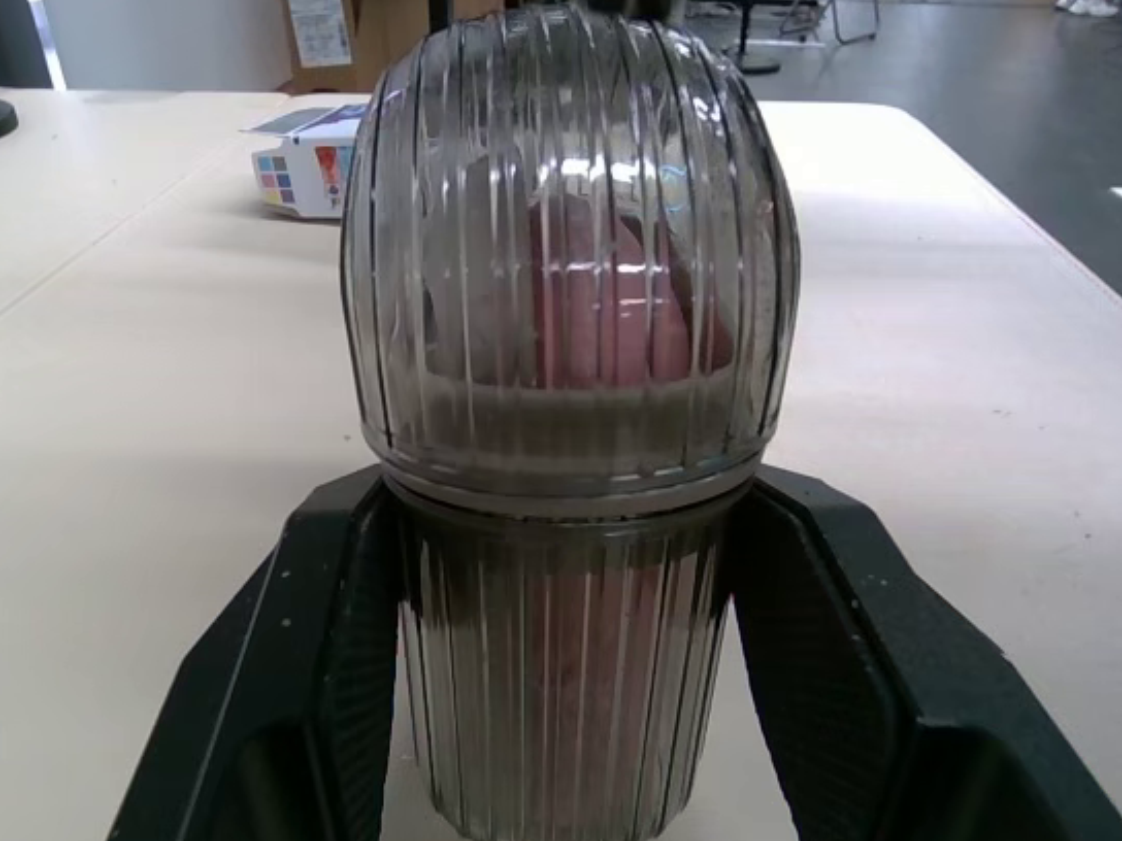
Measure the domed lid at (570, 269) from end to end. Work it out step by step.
True span ≈ 5.1 cm
Edges: (570, 9), (570, 514)
Span in the image = 514 − 9 = 505 px
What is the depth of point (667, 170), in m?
0.075
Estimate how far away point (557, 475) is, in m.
0.075
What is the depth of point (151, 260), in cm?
33.5
